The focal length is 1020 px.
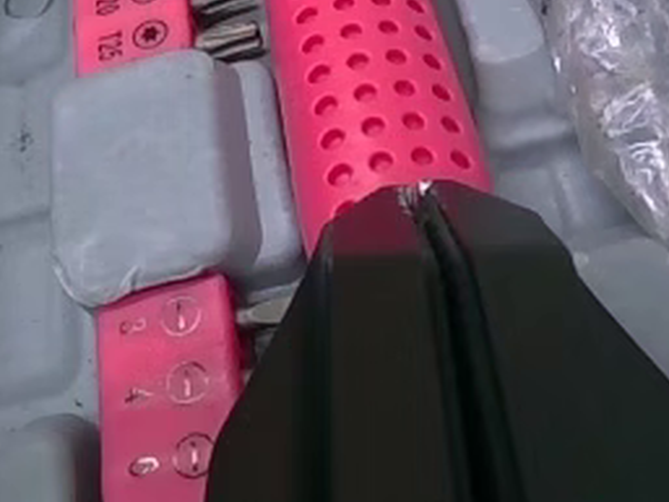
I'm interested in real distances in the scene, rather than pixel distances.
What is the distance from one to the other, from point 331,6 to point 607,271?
4.4cm

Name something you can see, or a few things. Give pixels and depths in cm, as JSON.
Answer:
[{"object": "pink handle", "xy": [352, 53], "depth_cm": 11.7}]

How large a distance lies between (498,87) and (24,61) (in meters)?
0.068

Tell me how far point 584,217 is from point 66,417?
0.062 m

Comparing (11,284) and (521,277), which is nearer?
(521,277)

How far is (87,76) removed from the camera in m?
0.126

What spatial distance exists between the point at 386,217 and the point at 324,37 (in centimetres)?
3.2

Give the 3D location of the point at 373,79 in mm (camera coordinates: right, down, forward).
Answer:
(5, -20, 115)

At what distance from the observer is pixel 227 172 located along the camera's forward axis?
0.119 metres

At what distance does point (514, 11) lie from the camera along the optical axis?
0.405 feet

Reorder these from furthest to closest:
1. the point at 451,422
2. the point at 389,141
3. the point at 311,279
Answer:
1. the point at 389,141
2. the point at 311,279
3. the point at 451,422

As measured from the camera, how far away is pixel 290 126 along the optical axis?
118 mm

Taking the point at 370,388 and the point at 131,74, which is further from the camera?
the point at 131,74

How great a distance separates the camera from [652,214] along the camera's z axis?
0.109 m

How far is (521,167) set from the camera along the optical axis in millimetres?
117

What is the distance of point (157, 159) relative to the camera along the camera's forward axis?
12.0cm

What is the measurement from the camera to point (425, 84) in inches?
4.53

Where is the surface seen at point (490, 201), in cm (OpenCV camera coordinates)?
(1.5, -0.5, 9.7)
